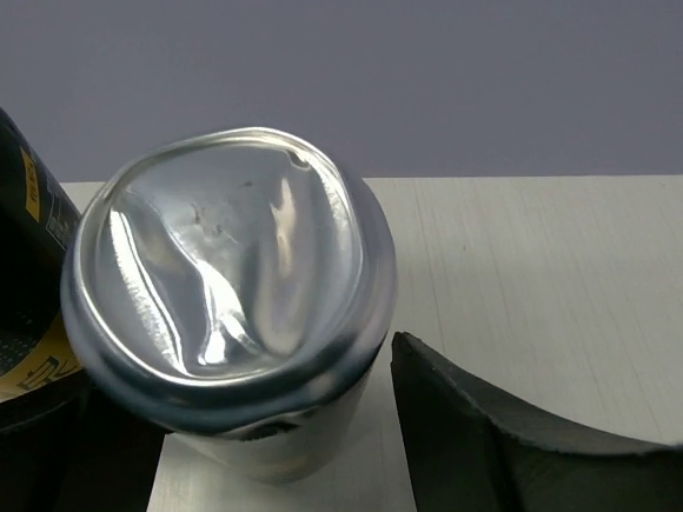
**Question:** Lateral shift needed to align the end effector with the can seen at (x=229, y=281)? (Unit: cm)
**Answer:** left 0.9 centimeters

